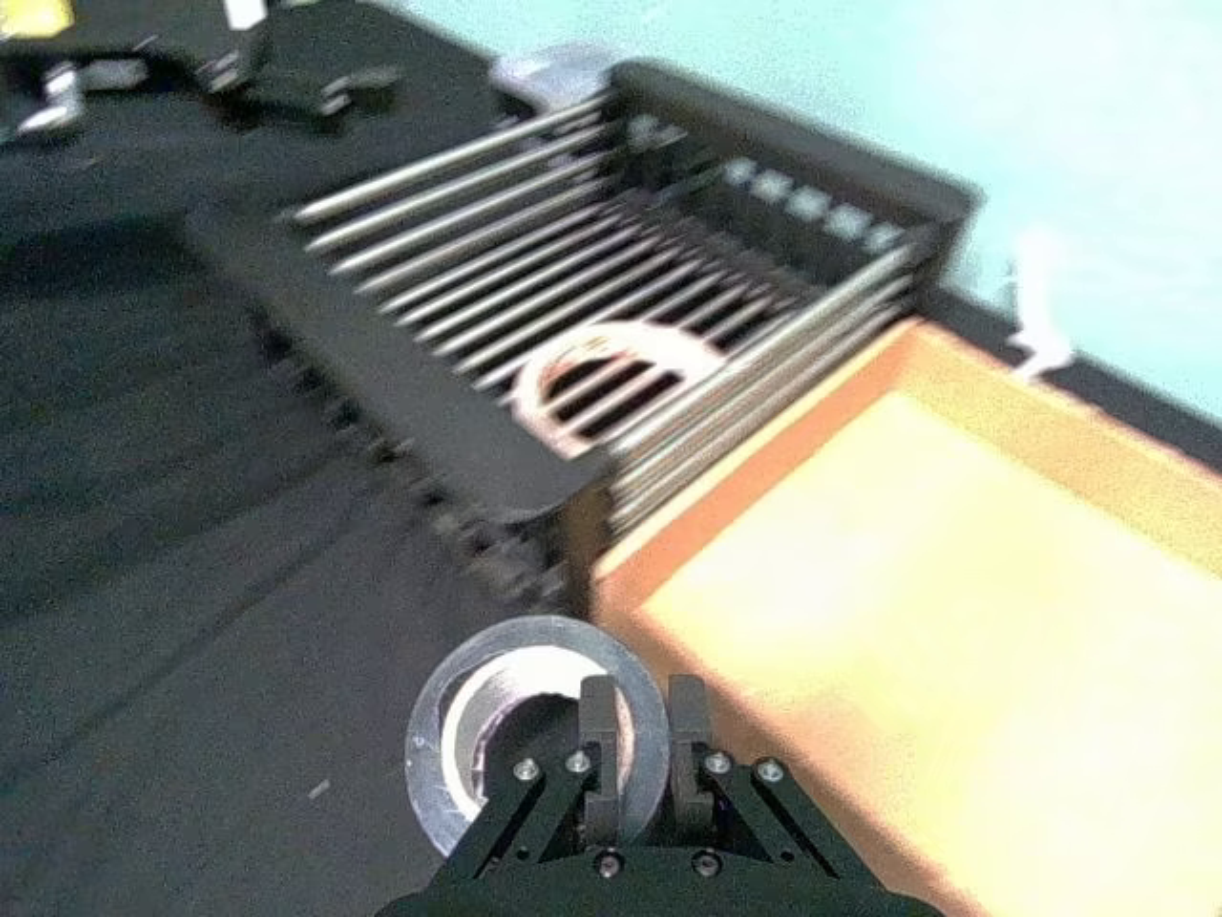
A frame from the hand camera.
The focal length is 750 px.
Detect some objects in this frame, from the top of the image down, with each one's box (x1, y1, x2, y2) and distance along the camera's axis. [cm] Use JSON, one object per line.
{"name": "black metal dish rack", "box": [189, 61, 976, 615], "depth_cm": 38.6}
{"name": "orange box", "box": [596, 319, 1222, 917], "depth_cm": 27.8}
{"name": "beige tape roll", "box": [510, 321, 724, 458], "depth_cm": 34.4}

